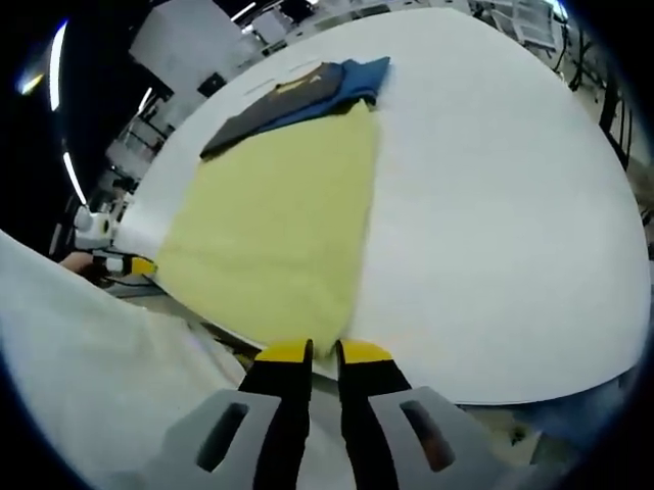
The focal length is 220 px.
### depth from camera for the spot at <411, 144>
Round it.
Roughly 6 inches.

### depth from camera for the spot at <461, 96>
Round it.
Roughly 6 inches.

### depth from camera for the spot at <246, 263>
Round it.
Roughly 7 inches.

### depth from camera for the spot at <297, 275>
Round it.
Roughly 6 inches.

### depth from camera for the spot at <292, 68>
Round it.
Roughly 17 inches.

### depth from camera for the spot at <487, 124>
Round it.
Roughly 5 inches.

### Please tell me the depth of the spot at <266, 116> as seen from the camera. Round it.
12 inches, roughly.

